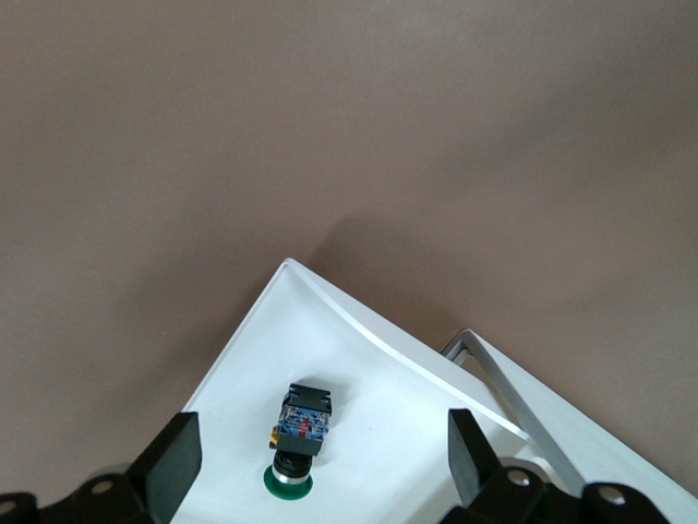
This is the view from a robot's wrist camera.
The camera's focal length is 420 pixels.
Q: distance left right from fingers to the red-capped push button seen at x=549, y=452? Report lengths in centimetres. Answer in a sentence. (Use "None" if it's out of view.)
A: None
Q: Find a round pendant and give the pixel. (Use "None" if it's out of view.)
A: None
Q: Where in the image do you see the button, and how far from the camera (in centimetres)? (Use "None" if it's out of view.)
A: x=297, y=431, 30.2 centimetres
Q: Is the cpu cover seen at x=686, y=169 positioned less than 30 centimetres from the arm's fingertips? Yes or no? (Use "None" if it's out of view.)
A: None
